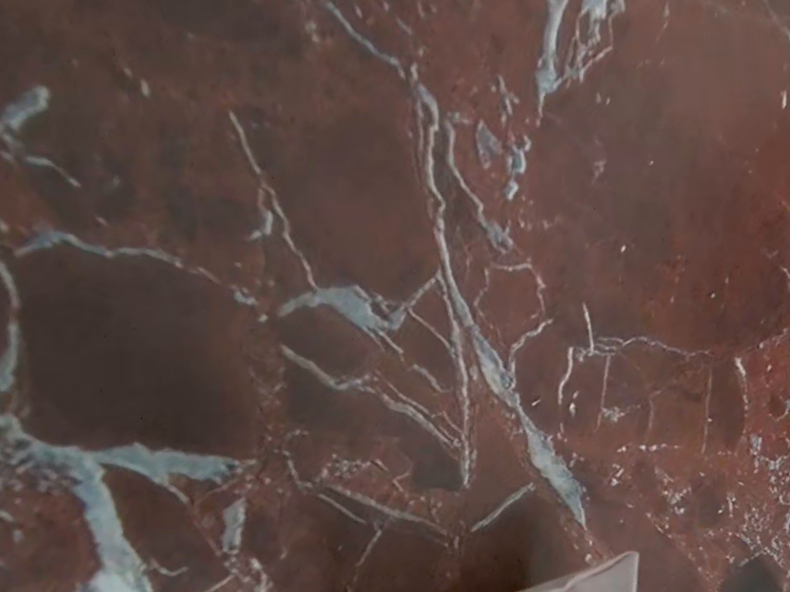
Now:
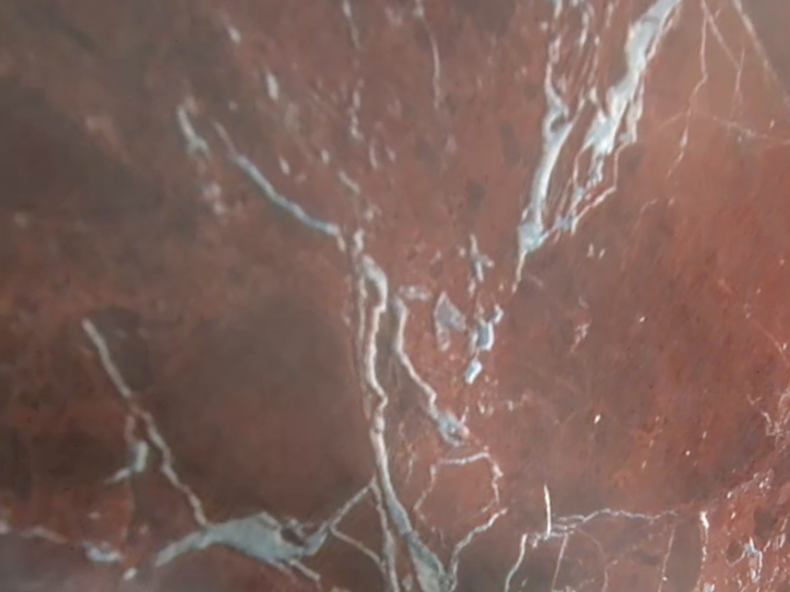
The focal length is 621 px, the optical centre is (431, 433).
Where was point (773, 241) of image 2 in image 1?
[763, 106]
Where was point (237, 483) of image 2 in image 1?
[336, 256]
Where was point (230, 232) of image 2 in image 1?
[324, 57]
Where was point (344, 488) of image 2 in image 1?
[416, 275]
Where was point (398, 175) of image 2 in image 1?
[439, 24]
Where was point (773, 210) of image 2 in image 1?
[758, 78]
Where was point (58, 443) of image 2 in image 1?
[214, 203]
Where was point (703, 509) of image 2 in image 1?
[737, 355]
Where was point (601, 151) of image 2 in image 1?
[596, 16]
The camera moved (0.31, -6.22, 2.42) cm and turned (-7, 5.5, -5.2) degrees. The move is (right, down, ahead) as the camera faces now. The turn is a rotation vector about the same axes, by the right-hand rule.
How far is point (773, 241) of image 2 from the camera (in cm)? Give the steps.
Match in image 1: (763, 106)
Lens distortion: small, but non-square pixels can throw off triangulation
Estimated depth ~ 16.6 cm
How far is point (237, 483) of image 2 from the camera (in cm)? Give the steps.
Match in image 1: (336, 256)
Lens distortion: small, but non-square pixels can throw off triangulation
Estimated depth ~ 10.3 cm
